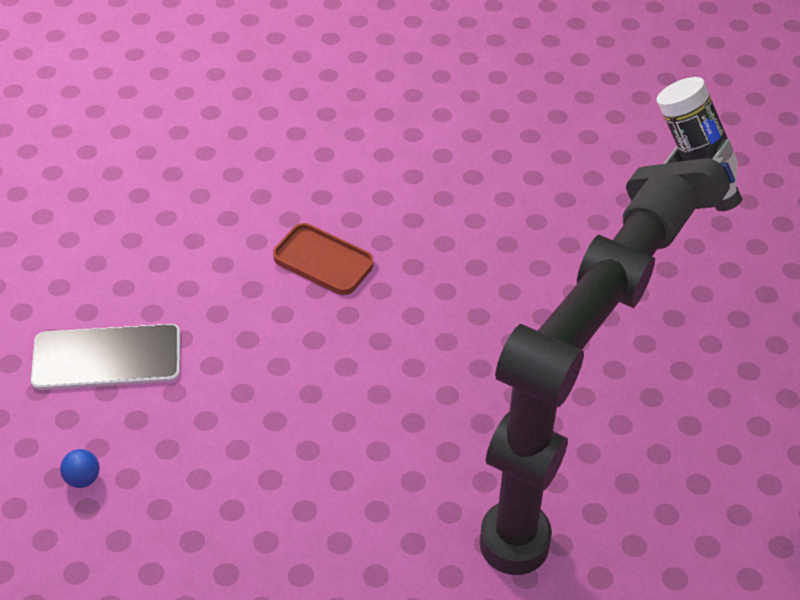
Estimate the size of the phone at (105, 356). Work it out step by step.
Physical size ≈ 15.9 cm
Opposite edges: (33, 361), (179, 352)
Apparent size = √((179 - 33)² + (361 - 352)²) = 146 px
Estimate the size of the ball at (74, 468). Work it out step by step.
Physical size ≈ 3.9 cm
Opposite edges: (60, 468), (99, 468)
Apparent size = 99 - 60 = 39 px
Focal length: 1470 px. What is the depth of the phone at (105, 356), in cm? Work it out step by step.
Depth = focal length · physical size / apparent size = 1470 · 15.9 / 146 = 160.1 cm
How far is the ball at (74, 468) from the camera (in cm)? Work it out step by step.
Depth = focal length · physical size / apparent size = 1470 · 3.9 / 39 = 147.0 cm
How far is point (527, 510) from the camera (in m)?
1.38
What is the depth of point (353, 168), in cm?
180.9
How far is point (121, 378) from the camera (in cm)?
158.8
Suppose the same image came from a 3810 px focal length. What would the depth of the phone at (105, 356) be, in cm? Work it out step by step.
Depth = focal length · physical size / apparent size = 3810 · 15.9 / 146 = 414.9 cm
